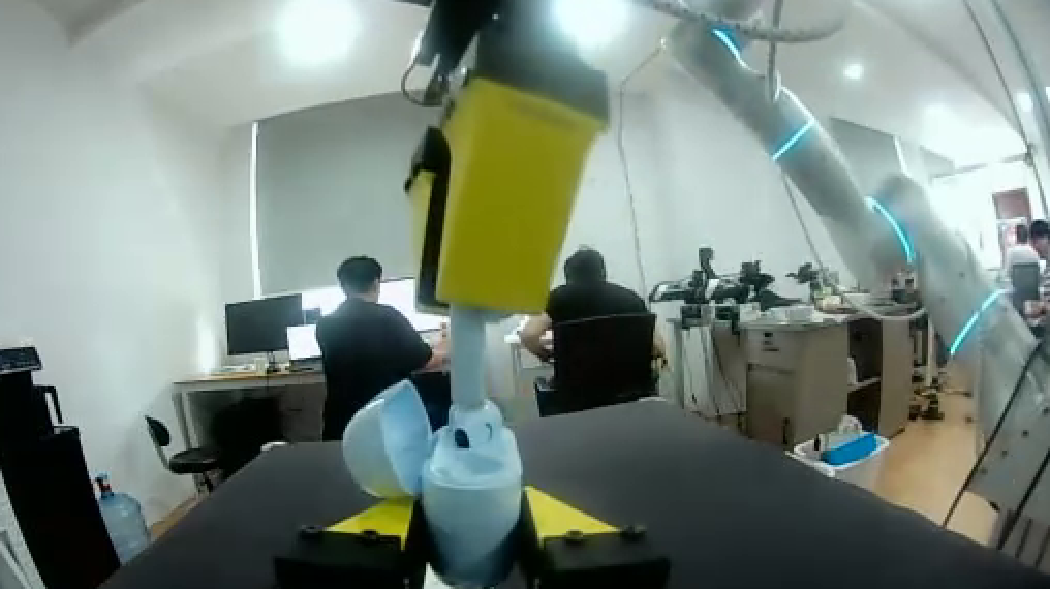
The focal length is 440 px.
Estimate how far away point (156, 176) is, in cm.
192.5
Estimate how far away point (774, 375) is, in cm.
148.4
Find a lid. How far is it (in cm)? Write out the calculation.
Location: (391, 439)
Edge pixels: (368, 402), (414, 494)
Apparent size = √((414 − 368)² + (494 − 402)²) = 103 px
Physical size ≈ 2.6 cm
Distance = focal length × physical size / apparent size = 440 × 2.6 / 103 = 11.1 cm
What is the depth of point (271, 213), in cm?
266.7
